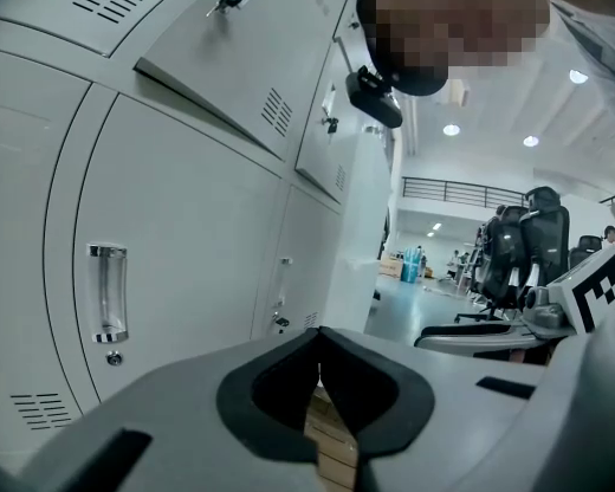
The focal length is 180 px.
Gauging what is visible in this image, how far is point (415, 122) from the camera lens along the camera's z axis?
3862 mm

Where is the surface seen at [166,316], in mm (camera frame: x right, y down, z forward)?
(-175, 89, 182)

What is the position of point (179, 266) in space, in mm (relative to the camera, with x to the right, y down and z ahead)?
(-155, 26, 190)

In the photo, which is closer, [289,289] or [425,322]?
[289,289]

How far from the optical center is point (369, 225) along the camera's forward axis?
71.5 centimetres

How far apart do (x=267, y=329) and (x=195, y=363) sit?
321 millimetres

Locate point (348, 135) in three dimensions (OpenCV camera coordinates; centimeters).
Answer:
(12.9, -35.1, 50.3)

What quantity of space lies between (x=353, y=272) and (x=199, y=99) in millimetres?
548

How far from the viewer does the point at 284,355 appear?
75 mm

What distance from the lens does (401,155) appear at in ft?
15.560

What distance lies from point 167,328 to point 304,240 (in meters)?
0.310

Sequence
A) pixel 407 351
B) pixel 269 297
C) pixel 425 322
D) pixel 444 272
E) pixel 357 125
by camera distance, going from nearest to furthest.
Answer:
pixel 407 351
pixel 269 297
pixel 357 125
pixel 425 322
pixel 444 272

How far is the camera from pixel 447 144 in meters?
4.260

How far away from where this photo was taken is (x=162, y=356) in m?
0.178

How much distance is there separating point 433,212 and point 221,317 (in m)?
6.141

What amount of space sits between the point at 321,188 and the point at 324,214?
7.3 centimetres

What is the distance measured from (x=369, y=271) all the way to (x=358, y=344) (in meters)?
0.728

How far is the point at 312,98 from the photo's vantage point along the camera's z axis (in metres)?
0.327

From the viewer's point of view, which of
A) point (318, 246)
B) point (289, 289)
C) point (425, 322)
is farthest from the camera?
point (425, 322)

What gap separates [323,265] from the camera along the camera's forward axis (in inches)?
20.61

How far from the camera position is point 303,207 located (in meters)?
0.384

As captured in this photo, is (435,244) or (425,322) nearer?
(425,322)

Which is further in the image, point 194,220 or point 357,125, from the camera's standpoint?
point 357,125
